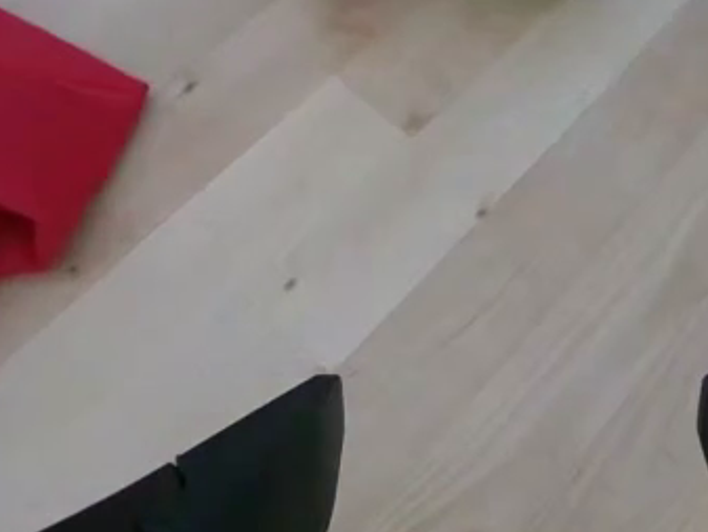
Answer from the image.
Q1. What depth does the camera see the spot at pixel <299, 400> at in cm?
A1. 9.6

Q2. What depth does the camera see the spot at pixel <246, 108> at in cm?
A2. 30.9

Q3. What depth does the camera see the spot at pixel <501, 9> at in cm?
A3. 32.2

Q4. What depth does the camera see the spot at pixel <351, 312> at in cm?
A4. 27.6

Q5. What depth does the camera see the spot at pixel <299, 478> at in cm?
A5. 8.6

